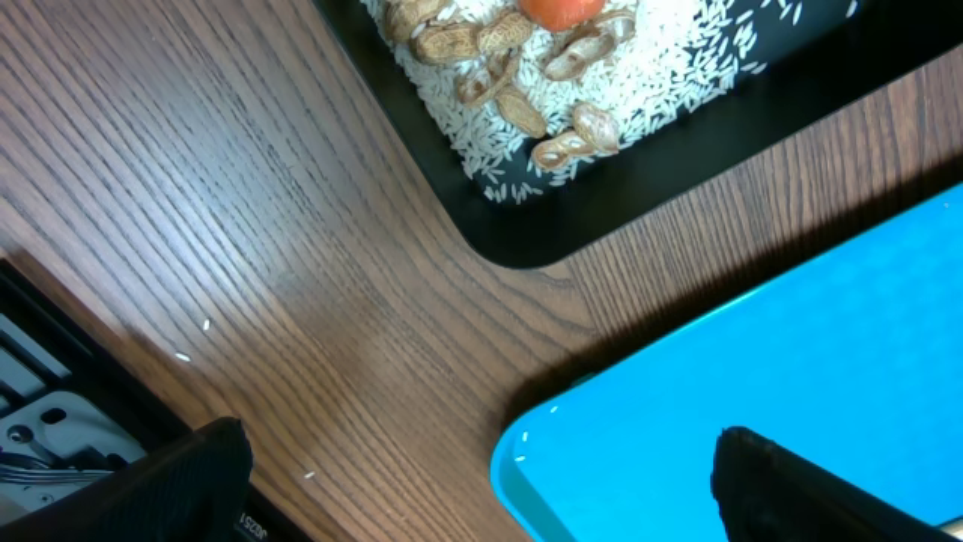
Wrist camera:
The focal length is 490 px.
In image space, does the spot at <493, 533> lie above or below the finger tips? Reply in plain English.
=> In the picture, the spot at <493, 533> is below the finger tips.
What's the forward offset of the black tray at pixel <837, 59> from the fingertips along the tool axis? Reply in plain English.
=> Approximately 11.7 centimeters.
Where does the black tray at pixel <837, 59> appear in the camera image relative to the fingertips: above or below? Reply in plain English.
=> The black tray at pixel <837, 59> appears above the fingertips in the camera image.
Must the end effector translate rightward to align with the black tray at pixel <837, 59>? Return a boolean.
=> True
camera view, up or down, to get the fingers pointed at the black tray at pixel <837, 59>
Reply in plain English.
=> The answer is up.
